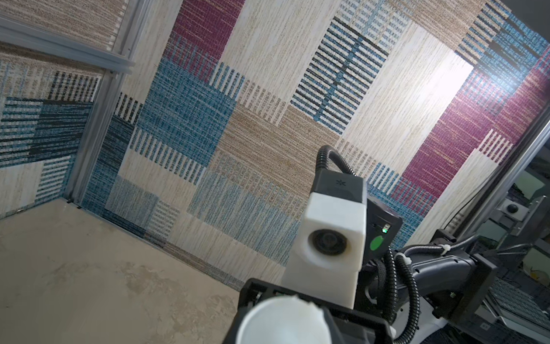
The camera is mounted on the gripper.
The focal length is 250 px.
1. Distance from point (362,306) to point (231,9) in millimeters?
644
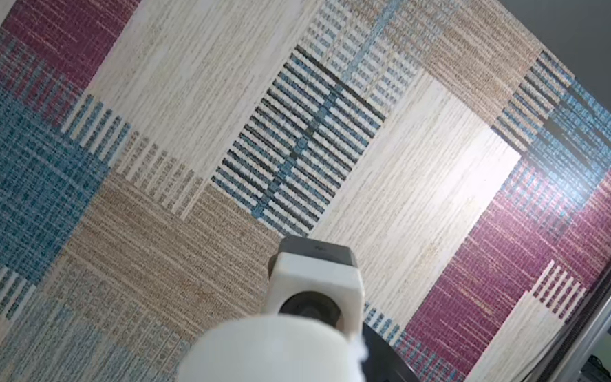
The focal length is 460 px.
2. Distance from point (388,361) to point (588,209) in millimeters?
659
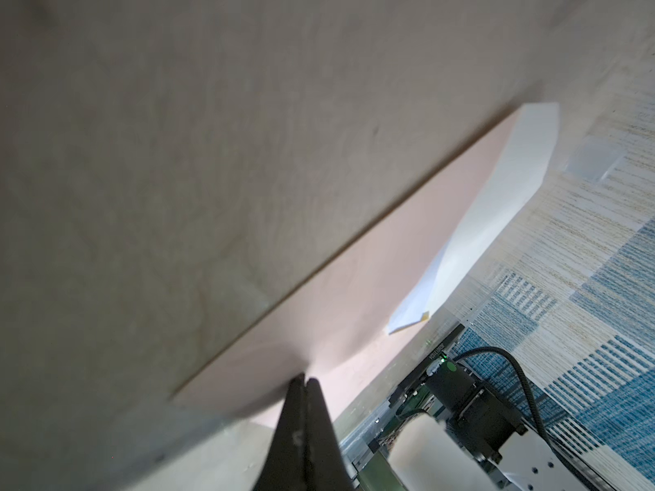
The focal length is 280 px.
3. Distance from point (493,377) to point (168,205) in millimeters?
885
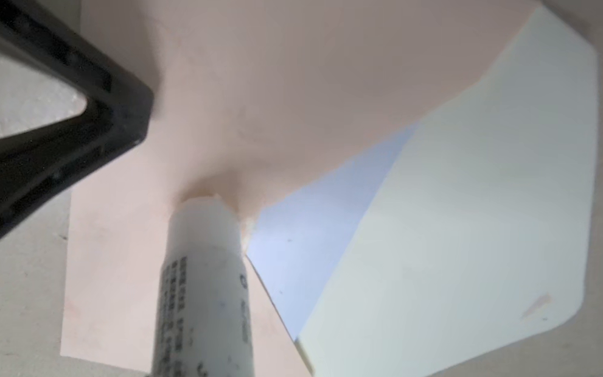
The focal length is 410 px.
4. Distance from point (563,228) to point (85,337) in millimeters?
176
